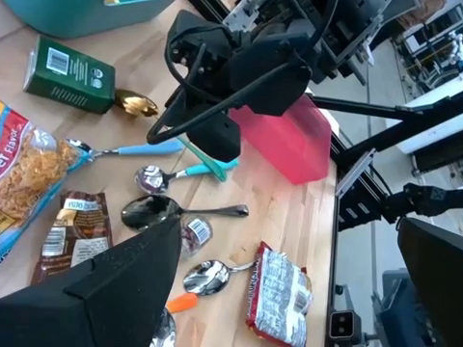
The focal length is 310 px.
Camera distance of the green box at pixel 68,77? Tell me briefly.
Depth: 33.3 cm.
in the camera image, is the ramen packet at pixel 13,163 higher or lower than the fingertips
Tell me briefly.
In the camera image, the ramen packet at pixel 13,163 appears higher than the fingertips.
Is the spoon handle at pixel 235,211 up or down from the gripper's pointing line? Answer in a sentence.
For pointing at the spoon handle at pixel 235,211, the required vertical shift in gripper coordinates is down.
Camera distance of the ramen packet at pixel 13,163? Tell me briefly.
Depth: 25.7 cm.
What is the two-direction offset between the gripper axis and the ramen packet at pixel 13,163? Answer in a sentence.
The gripper should go 21.9 cm left and 2.2 cm down.
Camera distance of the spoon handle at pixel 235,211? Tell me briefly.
Depth: 47.5 cm.
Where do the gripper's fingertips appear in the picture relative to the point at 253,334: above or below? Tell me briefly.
In the picture, the gripper's fingertips are above the point at 253,334.
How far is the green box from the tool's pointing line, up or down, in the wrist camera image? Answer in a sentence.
Shift 4.2 cm up to line up.
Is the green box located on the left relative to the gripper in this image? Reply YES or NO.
YES
